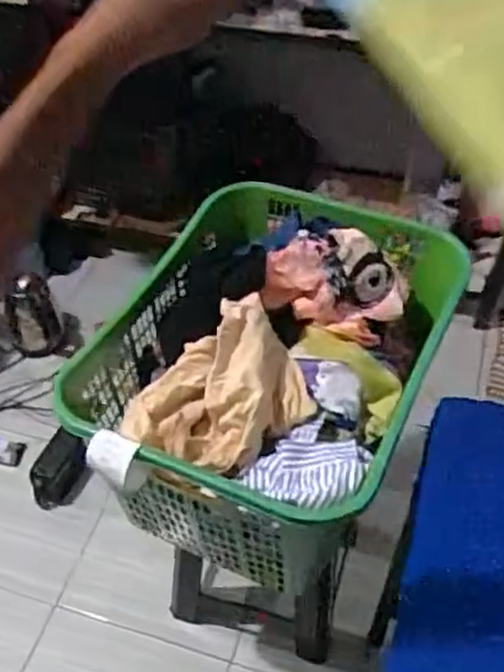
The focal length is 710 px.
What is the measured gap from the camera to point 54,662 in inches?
55.75

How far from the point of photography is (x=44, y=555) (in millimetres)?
1565

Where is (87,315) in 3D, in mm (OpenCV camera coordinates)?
(-525, -64, 2273)

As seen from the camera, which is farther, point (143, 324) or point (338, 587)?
point (338, 587)

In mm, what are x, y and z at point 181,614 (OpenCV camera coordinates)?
(-147, 585, 1444)

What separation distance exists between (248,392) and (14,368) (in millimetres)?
1206

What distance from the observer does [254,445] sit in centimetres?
90.0

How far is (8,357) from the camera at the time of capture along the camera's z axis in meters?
1.981

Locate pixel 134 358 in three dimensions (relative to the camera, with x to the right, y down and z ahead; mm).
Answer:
(-179, 34, 1081)

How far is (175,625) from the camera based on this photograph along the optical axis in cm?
144.0

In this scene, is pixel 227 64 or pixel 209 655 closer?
pixel 227 64

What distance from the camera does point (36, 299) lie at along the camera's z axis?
6.251 feet

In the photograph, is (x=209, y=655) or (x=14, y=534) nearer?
(x=209, y=655)

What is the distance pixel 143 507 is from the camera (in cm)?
98.6

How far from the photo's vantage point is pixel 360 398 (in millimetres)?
980

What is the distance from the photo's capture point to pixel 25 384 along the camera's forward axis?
6.166ft

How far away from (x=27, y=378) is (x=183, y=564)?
73.0 centimetres

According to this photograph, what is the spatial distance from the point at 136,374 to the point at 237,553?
30.2cm

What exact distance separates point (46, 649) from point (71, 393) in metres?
0.765

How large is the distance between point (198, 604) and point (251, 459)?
27.23 inches

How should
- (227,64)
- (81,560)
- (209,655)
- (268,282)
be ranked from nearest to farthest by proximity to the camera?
(268,282), (227,64), (209,655), (81,560)

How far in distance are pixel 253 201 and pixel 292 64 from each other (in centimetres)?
20.4

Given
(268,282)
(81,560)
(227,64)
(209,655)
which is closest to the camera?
(268,282)
